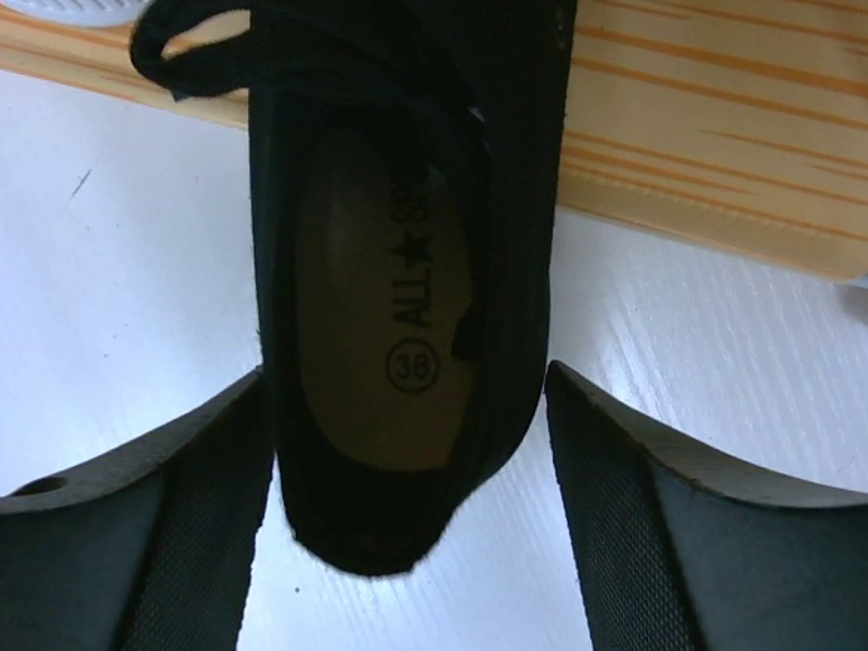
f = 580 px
In a straight line, how far is the black shoe seen at (400,235) from the fingertips? Roughly is fine. Answer: Estimated at 38 mm.
